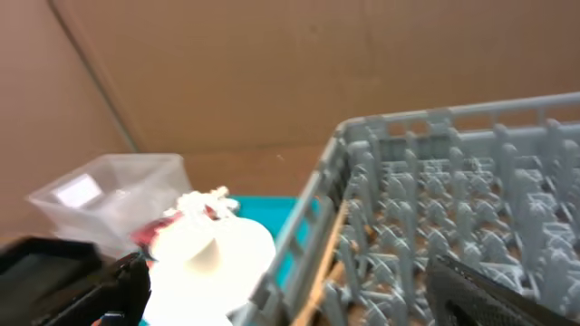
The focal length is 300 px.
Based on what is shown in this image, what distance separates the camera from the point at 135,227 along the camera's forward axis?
499 millimetres

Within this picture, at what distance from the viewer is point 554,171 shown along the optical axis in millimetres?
371

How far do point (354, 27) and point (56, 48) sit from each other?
90.2cm

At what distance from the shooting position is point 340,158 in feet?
1.524

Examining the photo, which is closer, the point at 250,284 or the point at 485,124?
the point at 250,284

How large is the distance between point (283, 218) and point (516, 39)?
474 mm

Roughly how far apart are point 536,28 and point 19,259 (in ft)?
3.388

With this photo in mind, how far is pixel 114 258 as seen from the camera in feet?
1.697

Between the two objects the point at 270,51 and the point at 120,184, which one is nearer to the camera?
the point at 270,51

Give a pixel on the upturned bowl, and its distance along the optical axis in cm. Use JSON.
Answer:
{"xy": [213, 263], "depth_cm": 35.8}

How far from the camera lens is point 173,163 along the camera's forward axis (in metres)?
0.557

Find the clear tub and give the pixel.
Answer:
[108, 199]

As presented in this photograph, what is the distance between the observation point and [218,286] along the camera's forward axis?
0.378 m

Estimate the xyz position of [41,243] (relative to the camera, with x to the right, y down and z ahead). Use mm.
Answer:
(-510, 169, 602)

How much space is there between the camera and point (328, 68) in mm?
613

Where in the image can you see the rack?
(453,208)

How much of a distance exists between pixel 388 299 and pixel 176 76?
73.7 centimetres

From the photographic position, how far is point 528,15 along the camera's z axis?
447 millimetres

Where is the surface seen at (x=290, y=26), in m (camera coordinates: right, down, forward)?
(0.006, -0.276, 0.599)

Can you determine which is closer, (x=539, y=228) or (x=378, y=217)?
(x=539, y=228)
